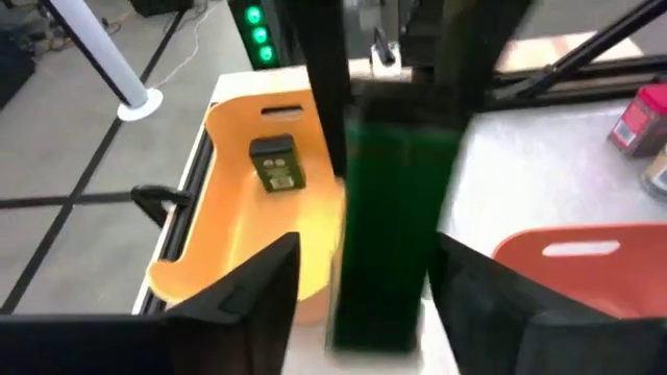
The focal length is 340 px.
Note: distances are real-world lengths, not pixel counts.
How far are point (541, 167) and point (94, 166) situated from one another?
7.402 ft

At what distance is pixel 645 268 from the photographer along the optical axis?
30.0cm

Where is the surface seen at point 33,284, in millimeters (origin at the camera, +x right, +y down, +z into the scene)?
(-1351, 421, 1495)

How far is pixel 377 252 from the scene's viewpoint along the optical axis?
0.088 m

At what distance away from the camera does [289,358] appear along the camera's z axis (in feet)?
1.173

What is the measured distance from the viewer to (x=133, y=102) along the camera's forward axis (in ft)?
7.305

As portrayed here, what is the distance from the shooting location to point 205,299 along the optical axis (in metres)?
0.064

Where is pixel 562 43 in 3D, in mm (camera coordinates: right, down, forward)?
(405, -264, 597)

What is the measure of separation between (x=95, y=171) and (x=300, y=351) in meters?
2.079

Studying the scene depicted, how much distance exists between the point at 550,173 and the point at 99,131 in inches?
99.01

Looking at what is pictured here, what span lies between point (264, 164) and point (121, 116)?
2262 mm

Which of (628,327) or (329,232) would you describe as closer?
(628,327)

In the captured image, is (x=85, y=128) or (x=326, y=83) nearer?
(x=326, y=83)

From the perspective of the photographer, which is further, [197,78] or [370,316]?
[197,78]

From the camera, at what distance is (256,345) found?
64 mm

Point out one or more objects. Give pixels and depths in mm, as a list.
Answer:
- yellow bin [198,240]: 399 mm

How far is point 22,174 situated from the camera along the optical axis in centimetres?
200.8

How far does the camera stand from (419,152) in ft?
0.254
